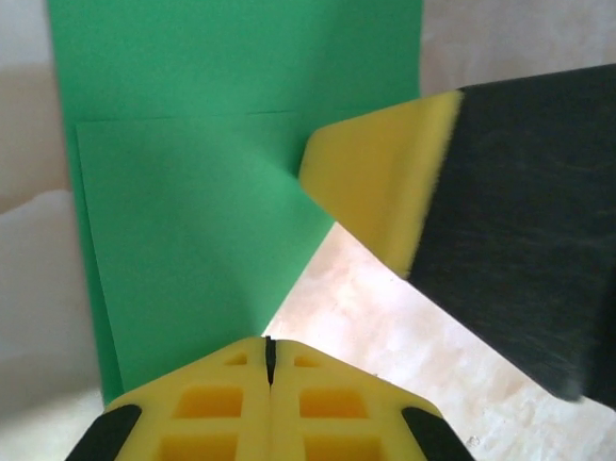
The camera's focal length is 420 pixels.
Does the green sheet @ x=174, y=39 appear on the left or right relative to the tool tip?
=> Left
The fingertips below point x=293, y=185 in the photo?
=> Yes
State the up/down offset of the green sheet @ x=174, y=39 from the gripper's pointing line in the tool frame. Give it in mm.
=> 65 millimetres up
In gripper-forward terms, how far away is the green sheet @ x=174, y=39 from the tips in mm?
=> 24 millimetres
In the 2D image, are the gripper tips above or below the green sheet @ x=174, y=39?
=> Below
